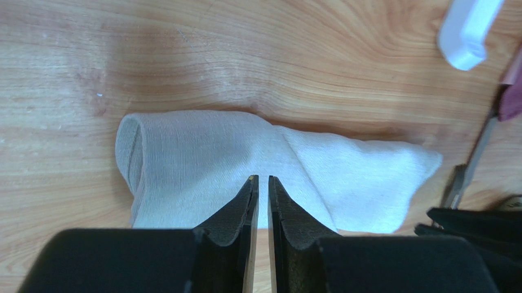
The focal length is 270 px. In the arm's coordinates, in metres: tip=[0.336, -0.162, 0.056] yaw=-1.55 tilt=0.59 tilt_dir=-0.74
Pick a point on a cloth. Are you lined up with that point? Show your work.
Cloth: pixel (191, 153)
Where the gripper would land: (254, 171)
Error right in the image ≈ -0.036 m
Error up in the image ≈ 0.018 m
Image right, in the arm's axes = (cos(yaw), sin(yaw)) = (cos(-1.55), sin(-1.55)) = (0.021, -1.000)
Image up, in the arm's axes = (-sin(yaw), cos(yaw)) = (1.000, 0.021)
Move = error right × image right + error up × image up = -0.036 × (0.021, -1.000) + 0.018 × (1.000, 0.021) = (0.017, 0.036) m
Goal = tip + move = (0.336, -0.162) + (0.017, 0.036) = (0.353, -0.126) m
Distance to move = √(0.017² + 0.036²) = 0.040 m
Lined up (within 0.02 m)? 0.040 ≥ 0.02, so no
